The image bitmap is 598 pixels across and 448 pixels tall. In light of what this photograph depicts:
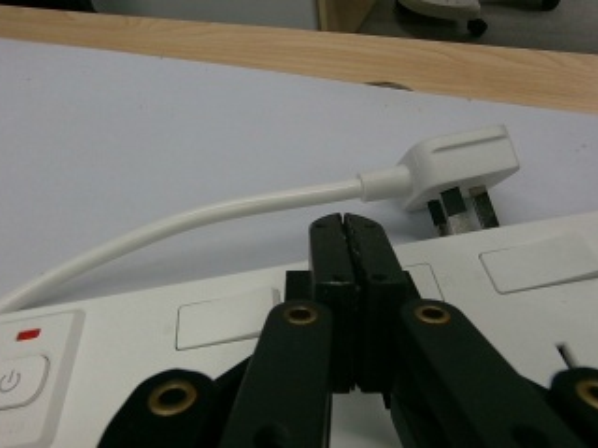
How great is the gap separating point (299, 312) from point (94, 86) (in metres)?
0.255

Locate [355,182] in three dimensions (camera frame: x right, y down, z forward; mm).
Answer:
(20, -15, 140)

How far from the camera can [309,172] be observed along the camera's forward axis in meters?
0.185

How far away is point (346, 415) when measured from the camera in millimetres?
77

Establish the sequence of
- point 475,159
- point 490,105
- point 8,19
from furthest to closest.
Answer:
point 8,19
point 490,105
point 475,159

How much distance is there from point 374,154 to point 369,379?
12.8 cm

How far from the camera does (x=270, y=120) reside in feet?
0.705

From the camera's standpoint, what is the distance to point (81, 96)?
25.9cm

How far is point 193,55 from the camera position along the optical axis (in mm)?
326

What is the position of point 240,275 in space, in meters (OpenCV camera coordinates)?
(-0.017, 0.015, 0.121)

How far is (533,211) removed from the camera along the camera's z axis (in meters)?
0.154

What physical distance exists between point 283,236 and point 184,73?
0.153 m

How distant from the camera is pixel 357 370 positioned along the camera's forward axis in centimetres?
8.0

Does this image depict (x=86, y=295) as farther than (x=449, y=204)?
Yes

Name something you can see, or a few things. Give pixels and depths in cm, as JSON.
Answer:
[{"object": "power button", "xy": [12, 383], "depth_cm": 10.7}, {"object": "strip", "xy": [569, 308], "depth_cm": 10.1}]

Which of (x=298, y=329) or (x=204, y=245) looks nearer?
(x=298, y=329)

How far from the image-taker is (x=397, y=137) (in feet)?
0.634

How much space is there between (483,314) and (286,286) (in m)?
0.053
